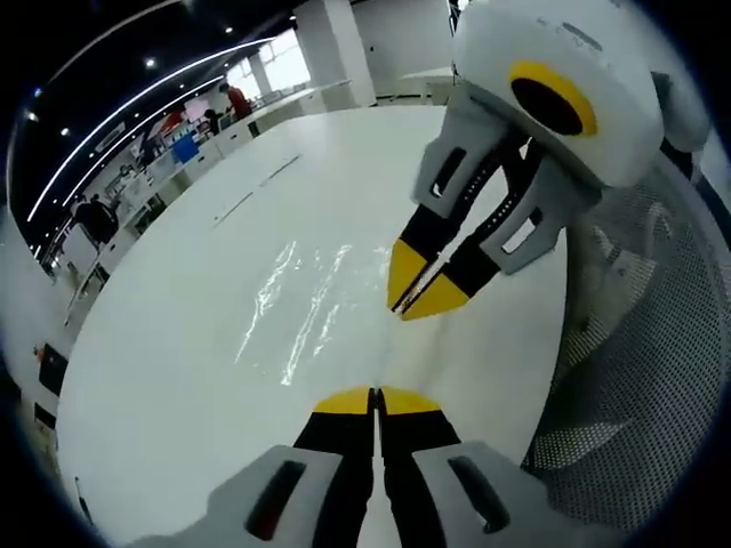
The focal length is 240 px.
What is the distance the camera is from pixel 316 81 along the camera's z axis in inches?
116.54

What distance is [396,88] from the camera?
3.41 meters

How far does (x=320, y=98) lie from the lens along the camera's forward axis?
240.4 centimetres

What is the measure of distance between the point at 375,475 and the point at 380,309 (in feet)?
0.48

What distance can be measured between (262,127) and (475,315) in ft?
10.23

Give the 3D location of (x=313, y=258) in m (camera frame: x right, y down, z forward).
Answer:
(-0.070, -0.021, 0.288)

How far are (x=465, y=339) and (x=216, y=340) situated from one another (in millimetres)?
275

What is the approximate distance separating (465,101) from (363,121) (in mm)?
666

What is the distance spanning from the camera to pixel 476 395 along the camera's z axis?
0.16m

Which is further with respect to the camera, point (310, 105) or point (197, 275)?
point (310, 105)

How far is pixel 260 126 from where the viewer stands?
226.6 cm

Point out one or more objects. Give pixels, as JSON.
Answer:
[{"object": "clear zip bag", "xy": [300, 299]}, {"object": "grey mesh chair", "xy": [641, 378]}]

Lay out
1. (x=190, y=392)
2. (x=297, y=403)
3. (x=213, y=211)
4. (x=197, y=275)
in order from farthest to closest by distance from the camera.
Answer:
(x=213, y=211)
(x=197, y=275)
(x=190, y=392)
(x=297, y=403)

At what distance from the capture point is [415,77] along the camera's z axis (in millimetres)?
1525

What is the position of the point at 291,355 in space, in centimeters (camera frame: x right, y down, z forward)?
(-7.6, 7.6, 21.4)

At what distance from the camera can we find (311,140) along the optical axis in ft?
2.00

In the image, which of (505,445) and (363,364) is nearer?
(505,445)

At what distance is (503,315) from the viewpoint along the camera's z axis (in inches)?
7.48
